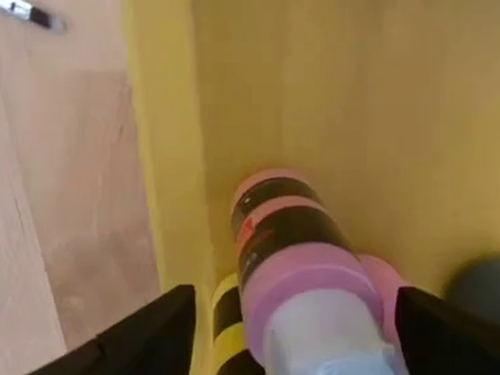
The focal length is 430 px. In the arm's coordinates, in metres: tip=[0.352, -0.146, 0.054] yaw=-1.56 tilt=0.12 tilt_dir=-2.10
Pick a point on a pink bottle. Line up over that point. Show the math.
Pink bottle: pixel (308, 328)
Where the gripper would land: (301, 304)
Gap right in the image ≈ -0.004 m
Gap up in the image ≈ 0.011 m, after correcting for the viewing angle (in raw pixels, the point is below the landing spot)
Image right, in the arm's axes = (cos(yaw), sin(yaw)) = (cos(-1.56), sin(-1.56)) = (0.011, -1.000)
Image up, in the arm's axes = (-sin(yaw), cos(yaw)) = (1.000, 0.011)
Move = gap right × image right + gap up × image up = -0.004 × (0.011, -1.000) + 0.011 × (1.000, 0.011) = (0.011, 0.004) m
New position = tip + move = (0.352, -0.146) + (0.011, 0.004) = (0.363, -0.142) m
Length of the move = √(0.011² + 0.004²) = 0.012 m
Already lined up (within 0.02 m)? 0.012 < 0.02, so yes
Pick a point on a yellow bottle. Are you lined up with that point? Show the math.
Yellow bottle: pixel (233, 353)
Where the gripper would land: (301, 304)
Gap right in the image ≈ -0.018 m
Gap up in the image ≈ -0.025 m
Image right, in the arm's axes = (cos(yaw), sin(yaw)) = (cos(-1.56), sin(-1.56)) = (0.011, -1.000)
Image up, in the arm's axes = (-sin(yaw), cos(yaw)) = (1.000, 0.011)
Move = gap right × image right + gap up × image up = -0.018 × (0.011, -1.000) + (-0.025) × (1.000, 0.011) = (-0.025, 0.018) m
New position = tip + move = (0.352, -0.146) + (-0.025, 0.018) = (0.327, -0.128) m
Length of the move = √((-0.025)² + 0.018²) = 0.031 m
Lined up (within 0.02 m)? 0.031 ≥ 0.02, so no
